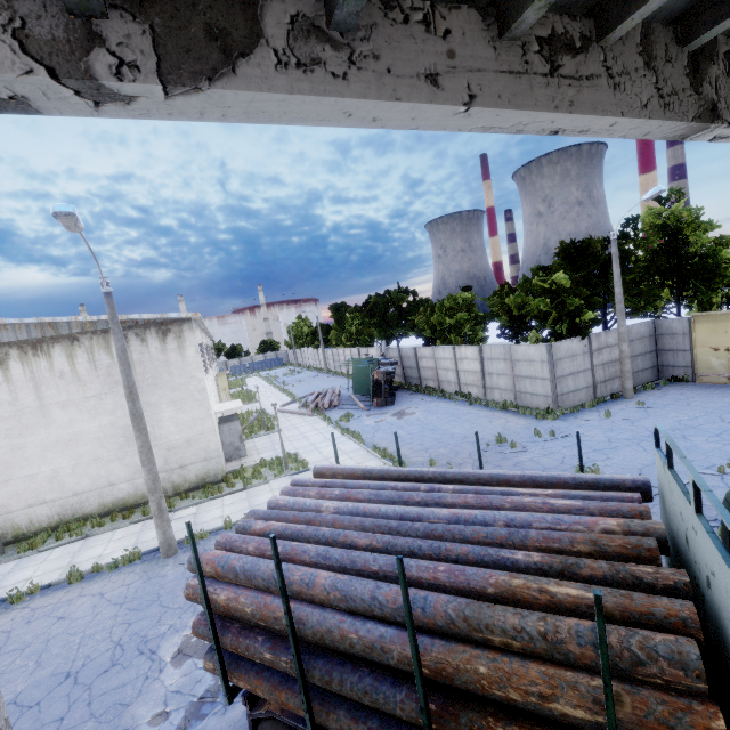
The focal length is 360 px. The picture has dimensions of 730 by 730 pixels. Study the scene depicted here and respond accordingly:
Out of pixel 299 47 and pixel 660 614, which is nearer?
pixel 299 47

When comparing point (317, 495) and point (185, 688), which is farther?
point (185, 688)

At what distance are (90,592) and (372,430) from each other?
14473mm

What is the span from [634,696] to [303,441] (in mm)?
20445

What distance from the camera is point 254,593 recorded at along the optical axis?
176 inches

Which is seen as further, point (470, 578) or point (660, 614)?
point (470, 578)

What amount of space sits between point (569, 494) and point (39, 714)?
34.4 feet

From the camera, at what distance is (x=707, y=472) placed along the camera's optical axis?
36.8 ft

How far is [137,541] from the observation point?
43.4ft

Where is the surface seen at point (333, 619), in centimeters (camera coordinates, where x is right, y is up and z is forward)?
(-33, -269, 385)

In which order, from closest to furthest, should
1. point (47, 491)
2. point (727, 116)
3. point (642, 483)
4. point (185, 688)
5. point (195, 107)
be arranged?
point (195, 107) < point (727, 116) < point (642, 483) < point (185, 688) < point (47, 491)

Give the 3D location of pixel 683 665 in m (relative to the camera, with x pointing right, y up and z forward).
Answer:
(2.18, -2.06, 2.50)

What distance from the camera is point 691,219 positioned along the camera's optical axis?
2322 cm

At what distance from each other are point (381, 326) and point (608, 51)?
4042cm

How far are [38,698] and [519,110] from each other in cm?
1245

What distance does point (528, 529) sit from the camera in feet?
13.6

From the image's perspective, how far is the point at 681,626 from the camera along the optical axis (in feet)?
9.11

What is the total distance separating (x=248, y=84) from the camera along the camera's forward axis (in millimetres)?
1960

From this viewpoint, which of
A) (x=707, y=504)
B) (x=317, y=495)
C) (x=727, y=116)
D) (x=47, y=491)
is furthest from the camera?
(x=47, y=491)

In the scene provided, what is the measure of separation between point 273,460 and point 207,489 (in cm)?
344

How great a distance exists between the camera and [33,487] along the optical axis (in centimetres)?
1491

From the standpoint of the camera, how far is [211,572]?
484 cm

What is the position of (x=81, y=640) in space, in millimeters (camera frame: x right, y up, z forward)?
(-6807, -6615, 8766)
